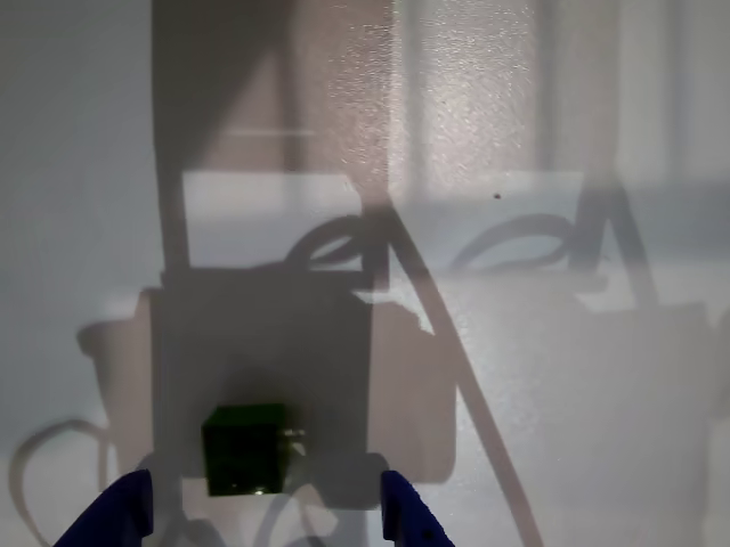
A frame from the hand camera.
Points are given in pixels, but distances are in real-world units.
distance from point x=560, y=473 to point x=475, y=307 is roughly 1.9 in
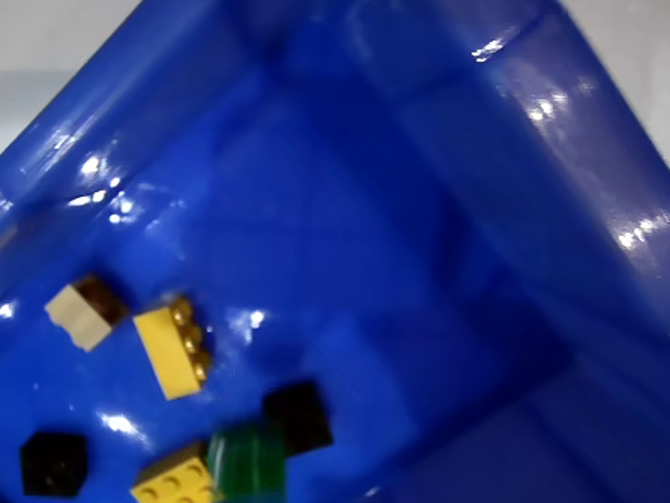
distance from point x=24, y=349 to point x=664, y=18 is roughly 7.4 in
